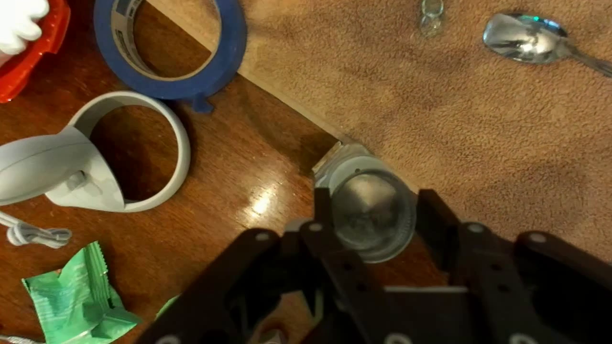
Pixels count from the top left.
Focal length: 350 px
How far away from the viewer does point (147, 118) sit? Answer in a sentence. I'd estimate 29.0 cm.
How far is point (562, 21) from where the picture was taken? Tell me briefly. Depth: 28.3 cm.
How far from the camera would you say point (421, 300) is? Answer in a sentence. It's 9.2 cm away.
Between point (220, 286) and point (169, 211), what's closest to the camera? Tell me briefly. Point (220, 286), I think.
Let me know the depth of point (67, 131). Answer in a sentence. It's roughly 23.2 cm from the lens.
Camera-to-point (257, 153) range? Answer in a sentence. I'd say 29.2 cm.
